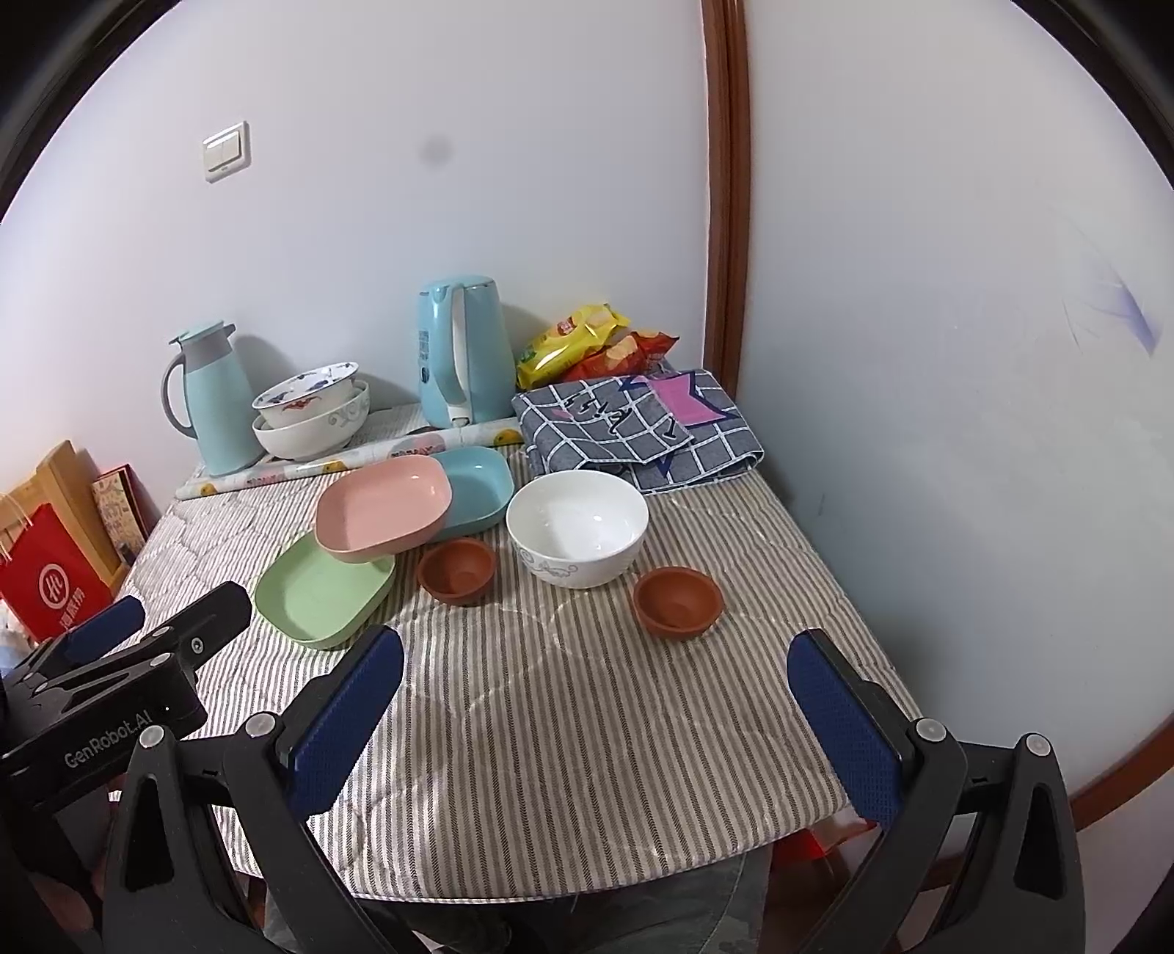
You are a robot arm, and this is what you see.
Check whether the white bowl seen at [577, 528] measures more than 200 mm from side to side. Nope
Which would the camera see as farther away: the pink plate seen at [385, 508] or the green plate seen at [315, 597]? The pink plate.
